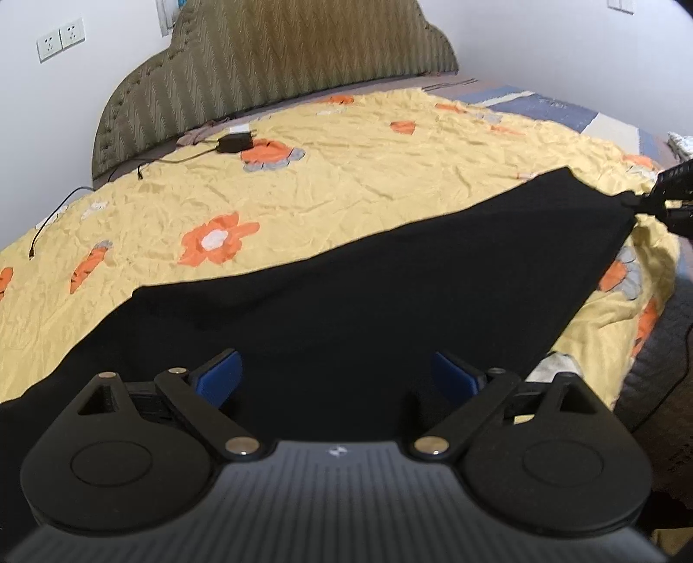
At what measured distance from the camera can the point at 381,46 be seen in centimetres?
131.0

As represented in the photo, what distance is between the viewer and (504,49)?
4.771 ft

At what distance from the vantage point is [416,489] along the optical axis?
0.162ft

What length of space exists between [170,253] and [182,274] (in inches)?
2.14

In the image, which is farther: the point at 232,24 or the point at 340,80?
the point at 340,80

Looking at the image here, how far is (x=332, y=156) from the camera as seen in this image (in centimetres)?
47.7

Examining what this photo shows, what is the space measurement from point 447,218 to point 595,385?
8.08 inches

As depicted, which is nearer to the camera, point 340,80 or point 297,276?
point 297,276

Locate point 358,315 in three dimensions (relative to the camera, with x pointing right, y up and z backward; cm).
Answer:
(1.4, -2.4, -21.7)

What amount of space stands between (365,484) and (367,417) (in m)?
0.12

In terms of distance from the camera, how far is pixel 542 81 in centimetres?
138.2

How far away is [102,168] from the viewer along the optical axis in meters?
0.80

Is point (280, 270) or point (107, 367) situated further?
point (280, 270)

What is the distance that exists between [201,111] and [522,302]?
1126mm

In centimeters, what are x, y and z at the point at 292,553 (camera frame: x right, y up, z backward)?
(-0.7, -4.2, -3.6)

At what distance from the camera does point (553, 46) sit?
1.19 m

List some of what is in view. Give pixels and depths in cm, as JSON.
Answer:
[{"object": "padded olive headboard", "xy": [277, 73], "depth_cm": 105.8}, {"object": "yellow flowered bedspread", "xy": [346, 182], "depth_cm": 39.9}]

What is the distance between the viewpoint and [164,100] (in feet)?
2.74
